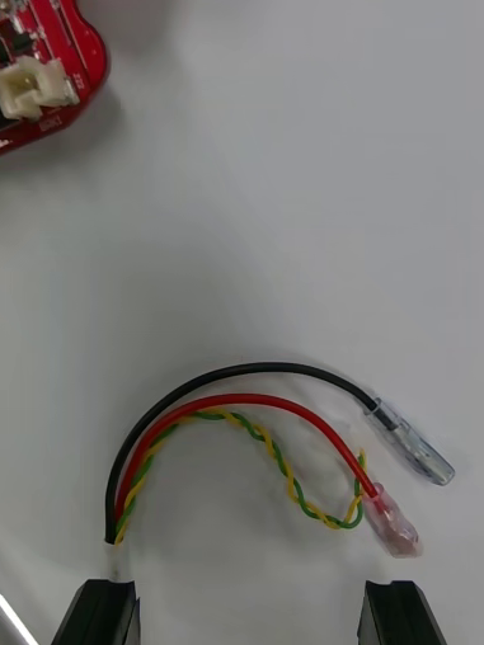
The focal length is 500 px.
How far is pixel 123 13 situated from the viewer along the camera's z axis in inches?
3.21

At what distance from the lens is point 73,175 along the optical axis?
8.8 cm

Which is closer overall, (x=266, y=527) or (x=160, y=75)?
(x=160, y=75)

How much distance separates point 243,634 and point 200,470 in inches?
1.87

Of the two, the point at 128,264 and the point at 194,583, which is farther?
the point at 194,583

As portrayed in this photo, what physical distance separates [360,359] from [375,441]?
0.019m

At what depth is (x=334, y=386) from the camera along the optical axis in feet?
0.329

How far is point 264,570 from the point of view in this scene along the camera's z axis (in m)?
0.112

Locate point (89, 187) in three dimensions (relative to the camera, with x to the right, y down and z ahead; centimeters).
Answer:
(-2.6, -2.3, 8.8)

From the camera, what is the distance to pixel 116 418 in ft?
0.329

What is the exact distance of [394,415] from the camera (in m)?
0.103

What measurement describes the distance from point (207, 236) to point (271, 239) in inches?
0.45

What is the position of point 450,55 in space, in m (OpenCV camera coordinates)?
(0.035, -0.045, 0.085)

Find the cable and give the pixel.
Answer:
(255, 399)

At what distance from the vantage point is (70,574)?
0.111m

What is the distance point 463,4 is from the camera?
0.273ft
